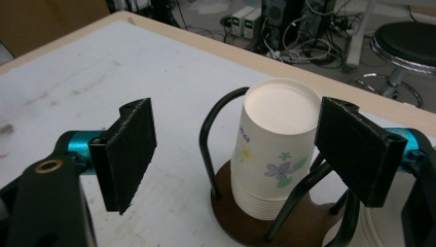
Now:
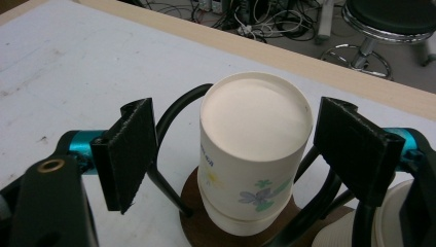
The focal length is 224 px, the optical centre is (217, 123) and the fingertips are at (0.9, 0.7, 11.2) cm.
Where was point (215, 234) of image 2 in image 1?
[240, 215]
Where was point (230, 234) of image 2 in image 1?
[253, 217]
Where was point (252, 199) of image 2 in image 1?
[275, 172]
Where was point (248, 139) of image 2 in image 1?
[276, 122]
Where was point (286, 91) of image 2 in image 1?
[306, 94]
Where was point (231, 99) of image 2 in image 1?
[265, 96]
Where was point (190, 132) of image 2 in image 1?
[223, 134]
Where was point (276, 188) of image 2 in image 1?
[294, 164]
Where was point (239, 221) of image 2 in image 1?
[261, 201]
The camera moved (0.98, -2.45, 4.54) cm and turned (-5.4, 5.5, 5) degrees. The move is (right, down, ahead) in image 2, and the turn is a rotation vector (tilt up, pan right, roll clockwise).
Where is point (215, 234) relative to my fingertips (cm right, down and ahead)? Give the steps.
Match in image 1: (240, 215)
Lens distortion: small
With the camera's turn undone = (240, 215) rotated by (5.4, -5.5, -5) degrees = (225, 189)
Parallax in y = 189 - 234 = -45 px
Pixels from centre = 189 - 123 = 66 px
Depth = (focal length · move down - pixels from centre · move ahead) / parallax = (224 · (-2.45) - 66 · 4.54) / (-45) = (-548.8 - 299.64) / (-45) = -848.44 / (-45) = 18.9 cm
Right of the camera = (x - centre x) · depth / focal length = (215 - 217) · 18.9 / 224 = -0.2 cm
Down from the camera = (y - centre y) · depth / focal length = (234 - 123) · 18.9 / 224 = 9.4 cm
From the fingertips = (right, down, depth) - fingertips = (-0.2, 9.4, 18.9) - (0.9, 0.7, 11.2) = (-1.1, 8.7, 7.7) cm
Between the fingers? no
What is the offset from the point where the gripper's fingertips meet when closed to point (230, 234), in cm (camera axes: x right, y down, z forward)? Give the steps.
Match in image 1: (253, 217)
Lens distortion: small
With the camera's turn undone = (253, 217) rotated by (5.4, -5.5, -5) degrees = (237, 190)
Parallax in y = 190 - 234 = -44 px
Pixels from centre = 190 - 123 = 67 px
Depth = (focal length · move down - pixels from centre · move ahead) / parallax = (224 · (-2.45) - 67 · 4.54) / (-44) = (-548.8 - 304.18) / (-44) = -852.98 / (-44) = 19.4 cm
Right of the camera = (x - centre x) · depth / focal length = (230 - 217) · 19.4 / 224 = 1.1 cm
Down from the camera = (y - centre y) · depth / focal length = (234 - 123) · 19.4 / 224 = 9.6 cm
From the fingertips = (right, down, depth) - fingertips = (1.1, 9.6, 19.4) - (0.9, 0.7, 11.2) = (0.2, 8.9, 8.2) cm
Between the fingers? no
